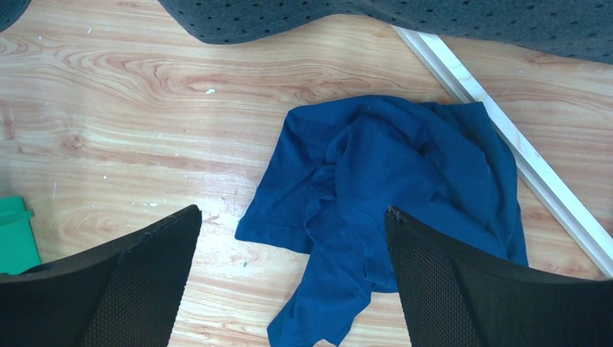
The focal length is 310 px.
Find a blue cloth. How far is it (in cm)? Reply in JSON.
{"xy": [375, 152], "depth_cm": 27.9}
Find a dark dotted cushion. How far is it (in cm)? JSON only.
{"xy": [558, 27], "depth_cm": 22.4}
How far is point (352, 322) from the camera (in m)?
0.345
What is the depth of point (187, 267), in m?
0.133
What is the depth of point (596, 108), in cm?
31.9
